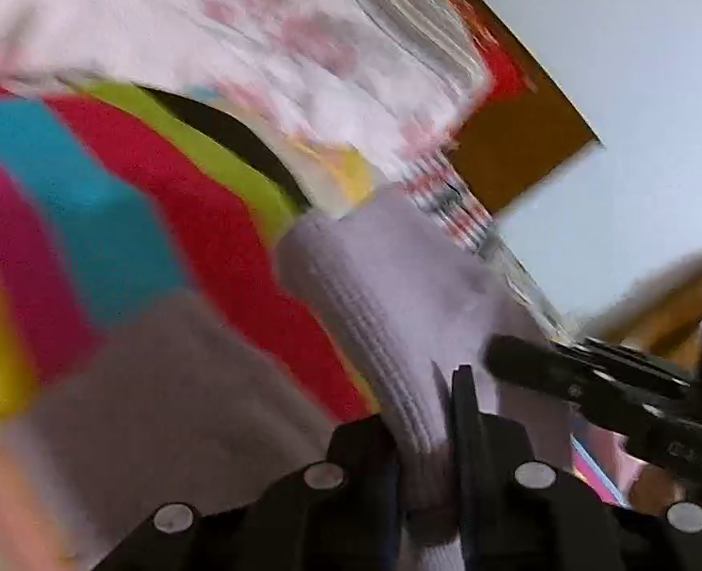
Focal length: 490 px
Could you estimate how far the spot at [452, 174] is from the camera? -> roughly 1.49 m
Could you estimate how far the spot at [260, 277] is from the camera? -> roughly 0.27 m
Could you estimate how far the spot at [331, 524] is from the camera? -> roughly 0.07 m
